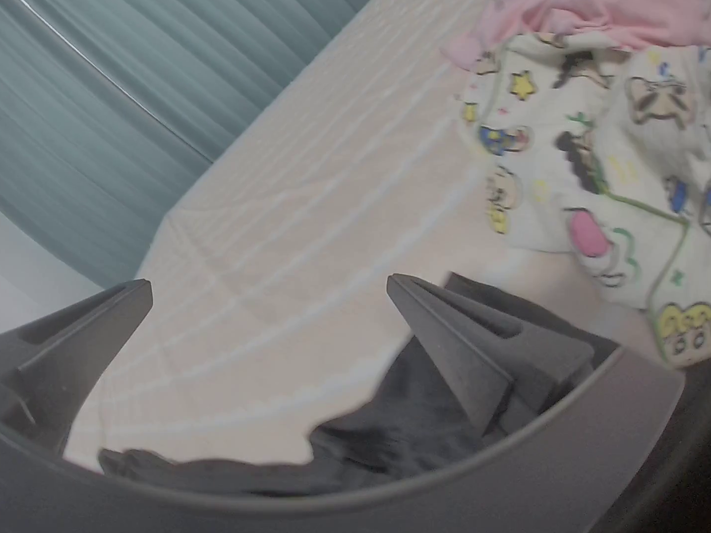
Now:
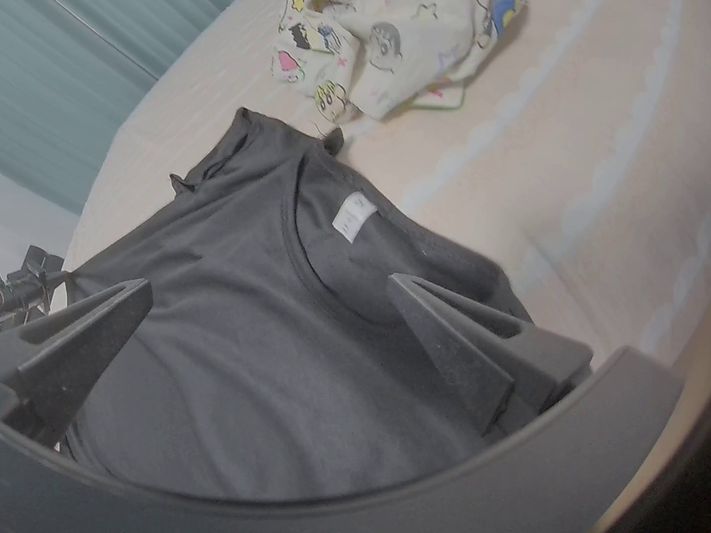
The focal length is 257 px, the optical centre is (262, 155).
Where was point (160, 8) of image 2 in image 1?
[215, 85]
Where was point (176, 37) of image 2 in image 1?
[234, 117]
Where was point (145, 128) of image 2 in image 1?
[202, 237]
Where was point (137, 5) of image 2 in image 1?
[190, 81]
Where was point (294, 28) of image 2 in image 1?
[564, 144]
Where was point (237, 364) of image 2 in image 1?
out of view
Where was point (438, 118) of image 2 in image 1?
out of view
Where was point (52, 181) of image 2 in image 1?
[92, 258]
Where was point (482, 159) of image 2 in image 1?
out of view
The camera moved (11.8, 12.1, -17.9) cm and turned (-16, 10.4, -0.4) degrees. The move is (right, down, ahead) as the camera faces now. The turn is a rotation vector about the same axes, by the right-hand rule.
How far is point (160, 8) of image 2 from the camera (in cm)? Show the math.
In image 1: (215, 85)
Lens distortion: too large to triangulate
Depth by eye ~ 134.0 cm
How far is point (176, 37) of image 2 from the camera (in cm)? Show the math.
In image 1: (234, 117)
Lens distortion: too large to triangulate
Depth by eye ~ 146.8 cm
